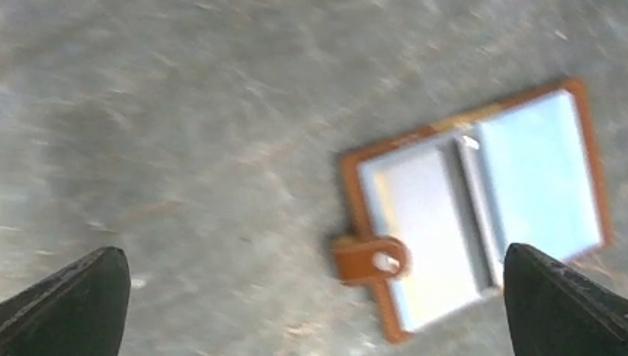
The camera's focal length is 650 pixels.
**Question:** Of the point at <449, 148> and the point at <140, 174>, which is a longer way from the camera?
Options: the point at <140, 174> | the point at <449, 148>
**Answer:** the point at <449, 148>

**Question:** The point at <463, 328> or the point at <536, 319>: which one is nearer the camera?
Options: the point at <463, 328> | the point at <536, 319>
**Answer:** the point at <536, 319>

**Question:** What's the spatial distance between the point at <481, 331> and the point at <449, 148>?
Options: 153 mm | 109 mm | 55 mm | 77 mm
**Answer:** 109 mm

